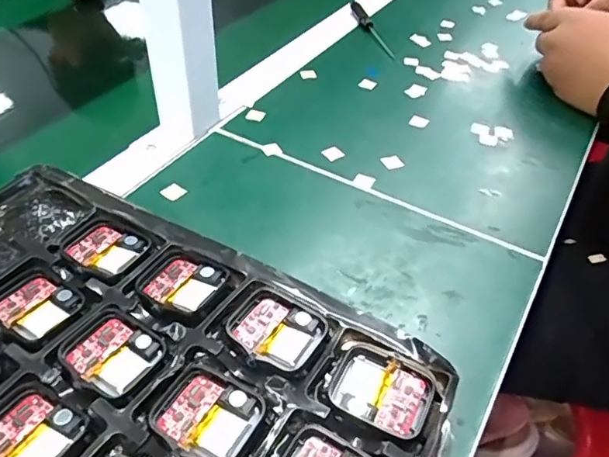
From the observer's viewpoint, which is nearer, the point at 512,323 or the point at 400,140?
the point at 512,323

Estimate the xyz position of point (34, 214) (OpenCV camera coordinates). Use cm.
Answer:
(-16.2, -0.8, 31.2)

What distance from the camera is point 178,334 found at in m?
0.249

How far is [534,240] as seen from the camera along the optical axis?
399 mm

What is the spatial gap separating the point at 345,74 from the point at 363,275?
0.289 metres

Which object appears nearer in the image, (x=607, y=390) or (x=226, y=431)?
(x=226, y=431)

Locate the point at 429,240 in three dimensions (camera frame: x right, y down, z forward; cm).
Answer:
(9.3, 0.9, 39.5)

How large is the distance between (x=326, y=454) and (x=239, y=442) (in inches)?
1.42

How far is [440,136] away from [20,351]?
39.5 cm

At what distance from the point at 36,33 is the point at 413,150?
1.134 meters

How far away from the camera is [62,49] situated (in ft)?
4.096

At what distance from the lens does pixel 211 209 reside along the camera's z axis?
408 millimetres

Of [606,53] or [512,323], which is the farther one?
[606,53]

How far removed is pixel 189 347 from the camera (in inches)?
9.50

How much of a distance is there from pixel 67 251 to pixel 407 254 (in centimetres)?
22.7

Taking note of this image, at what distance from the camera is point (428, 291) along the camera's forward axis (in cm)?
35.8

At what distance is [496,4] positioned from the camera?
746 millimetres

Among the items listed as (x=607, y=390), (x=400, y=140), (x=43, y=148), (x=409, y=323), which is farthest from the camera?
(x=43, y=148)

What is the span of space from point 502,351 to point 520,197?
162 mm

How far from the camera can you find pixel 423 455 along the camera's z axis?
8.49 inches

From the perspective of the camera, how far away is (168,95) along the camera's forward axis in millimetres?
451

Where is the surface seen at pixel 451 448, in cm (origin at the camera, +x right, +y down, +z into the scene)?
(7.7, 11.6, 27.7)

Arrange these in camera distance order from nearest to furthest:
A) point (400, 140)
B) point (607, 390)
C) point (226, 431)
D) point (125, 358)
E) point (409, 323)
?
1. point (226, 431)
2. point (125, 358)
3. point (409, 323)
4. point (400, 140)
5. point (607, 390)
